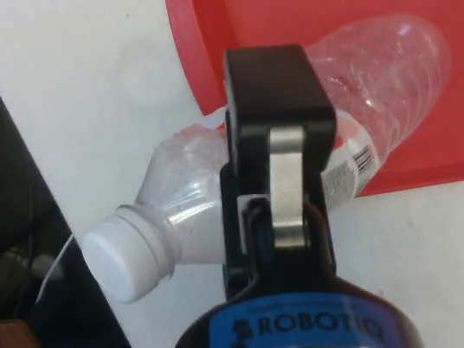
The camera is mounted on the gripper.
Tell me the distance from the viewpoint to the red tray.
36.9 cm
